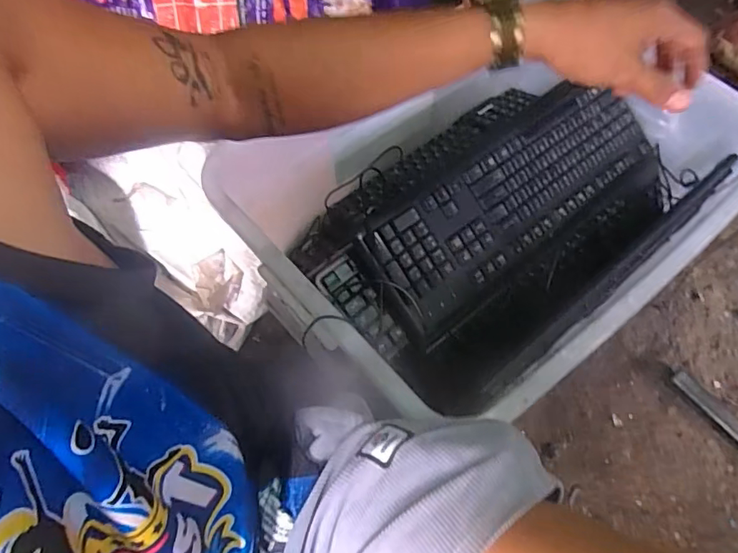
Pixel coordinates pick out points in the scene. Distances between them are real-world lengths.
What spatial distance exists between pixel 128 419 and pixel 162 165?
26.19 inches

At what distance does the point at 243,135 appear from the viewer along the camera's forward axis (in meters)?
0.39

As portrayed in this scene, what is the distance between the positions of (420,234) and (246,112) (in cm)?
26.7

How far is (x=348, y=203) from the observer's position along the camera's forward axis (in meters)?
0.73

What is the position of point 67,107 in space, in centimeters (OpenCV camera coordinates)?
(-14.2, -8.0, 23.6)

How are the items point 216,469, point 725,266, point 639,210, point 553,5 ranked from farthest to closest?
point 725,266 > point 639,210 > point 553,5 > point 216,469

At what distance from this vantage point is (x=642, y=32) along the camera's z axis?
1.139 feet

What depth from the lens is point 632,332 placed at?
2.749 ft

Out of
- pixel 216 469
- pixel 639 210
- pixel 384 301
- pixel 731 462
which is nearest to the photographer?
pixel 216 469

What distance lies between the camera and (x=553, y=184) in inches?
24.92

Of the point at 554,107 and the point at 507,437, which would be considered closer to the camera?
the point at 507,437

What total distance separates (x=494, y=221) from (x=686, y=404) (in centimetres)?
46.7

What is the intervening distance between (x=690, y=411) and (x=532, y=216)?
435 millimetres

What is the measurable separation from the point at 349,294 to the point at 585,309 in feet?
0.82

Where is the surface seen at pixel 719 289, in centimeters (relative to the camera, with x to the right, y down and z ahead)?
(61.1, 2.3, 87.1)

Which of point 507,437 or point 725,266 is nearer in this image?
point 507,437

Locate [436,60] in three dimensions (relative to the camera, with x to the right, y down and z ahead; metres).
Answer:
(0.049, -0.156, 0.362)

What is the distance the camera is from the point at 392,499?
341mm

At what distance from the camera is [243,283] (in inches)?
30.28

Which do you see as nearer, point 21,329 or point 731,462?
point 21,329

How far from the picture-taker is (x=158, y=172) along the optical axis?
2.683ft

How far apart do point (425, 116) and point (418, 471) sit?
57.7 centimetres

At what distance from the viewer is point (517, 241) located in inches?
23.87
